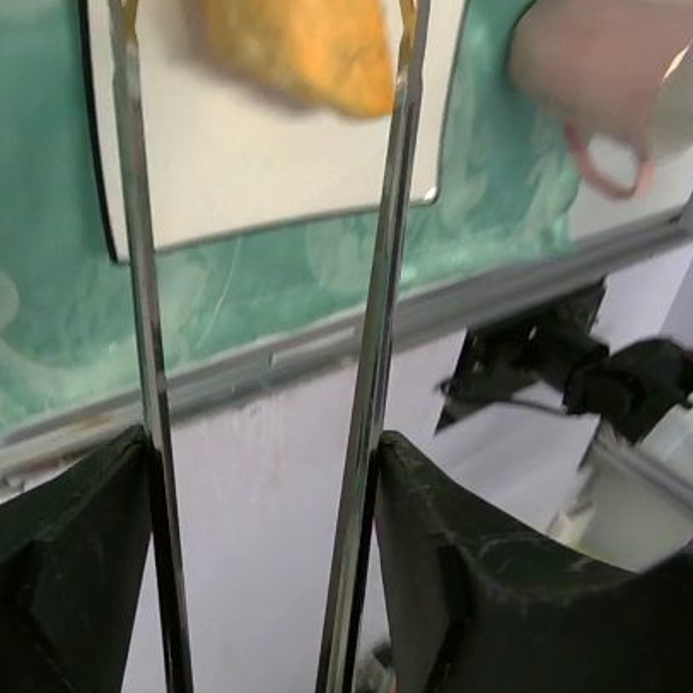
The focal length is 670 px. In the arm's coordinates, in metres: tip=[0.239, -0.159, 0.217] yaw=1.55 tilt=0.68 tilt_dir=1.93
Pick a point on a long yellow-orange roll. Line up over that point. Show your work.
Long yellow-orange roll: pixel (294, 19)
Where the gripper would land: (263, 443)
Offset right in the picture ≈ 0.111 m
Offset up in the picture ≈ 0.056 m
Picture right, in the arm's axes = (cos(yaw), sin(yaw)) = (cos(1.55), sin(1.55)) = (0.021, 1.000)
Picture up, in the arm's axes = (-sin(yaw), cos(yaw)) = (-1.000, 0.021)
Move = offset right × picture right + offset up × picture up = 0.111 × (0.021, 1.000) + 0.056 × (-1.000, 0.021) = (-0.054, 0.112) m
Goal = tip + move = (0.239, -0.159) + (-0.054, 0.112) = (0.185, -0.047) m
Length of the move = √((-0.054)² + 0.112²) = 0.124 m
Lined up before moving (within 0.02 m)? 0.124 ≥ 0.02, so no
